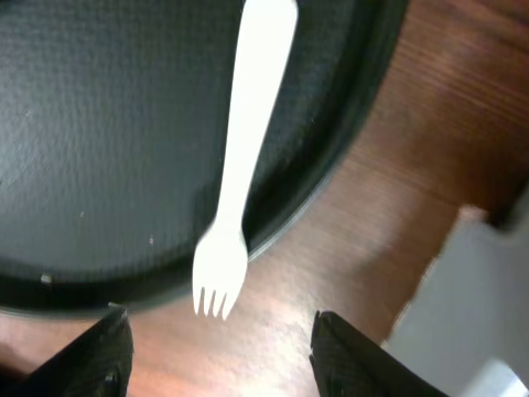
1. relative position of the round tray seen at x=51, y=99 wrt fingertips in gripper coords
Left 8.8 cm, up 4.1 cm, forward 11.2 cm.
2. Which way should I jog the tool to line it up with the white fork, left or right?
Right.
3. How far to go forward till I'm level with the white fork?
Approx. 9.6 cm.
4. Operator here: in the gripper camera, should I jog up or down to aim at the white fork?
Up.
